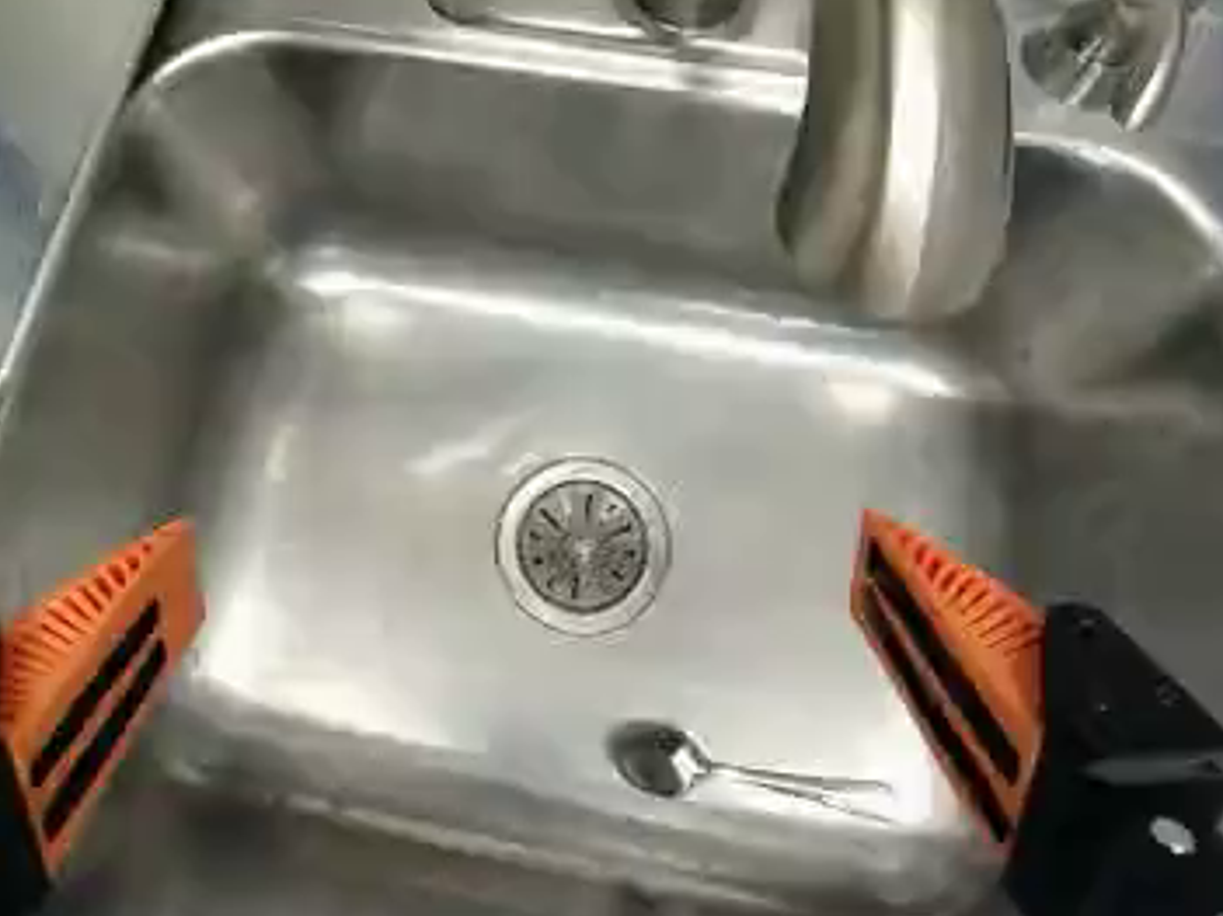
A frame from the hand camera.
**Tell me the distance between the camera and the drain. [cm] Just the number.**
54.7

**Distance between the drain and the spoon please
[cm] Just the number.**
13.1

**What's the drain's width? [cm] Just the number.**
11.2

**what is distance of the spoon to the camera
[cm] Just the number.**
50.2

